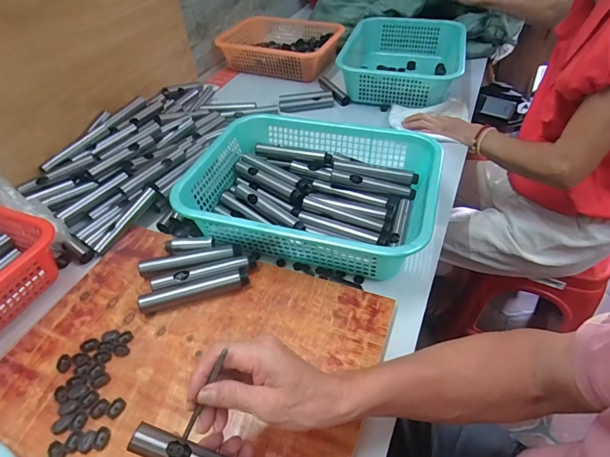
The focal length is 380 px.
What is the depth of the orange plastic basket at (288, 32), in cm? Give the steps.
Edge pixels: (214, 41), (335, 55)
True size ≈ 37.4 cm
Size in the image = sqrt((335 - 214)^2 + (55 - 41)^2) = 122 px
Distance from the camera = focal length * true size / size in the image = 380 * 37.4 / 122 = 116.5 cm
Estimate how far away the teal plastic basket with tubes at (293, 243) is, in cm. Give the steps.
Edge pixels: (176, 182), (433, 233)
True size ≈ 43.4 cm
Size in the image = sqrt((433 - 176)^2 + (233 - 182)^2) = 262 px
Distance from the camera = focal length * true size / size in the image = 380 * 43.4 / 262 = 62.9 cm
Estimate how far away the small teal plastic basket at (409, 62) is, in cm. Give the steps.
Edge pixels: (335, 62), (465, 62)
True size ≈ 35.9 cm
Size in the image = 465 - 335 = 130 px
Distance from the camera = focal length * true size / size in the image = 380 * 35.9 / 130 = 104.9 cm
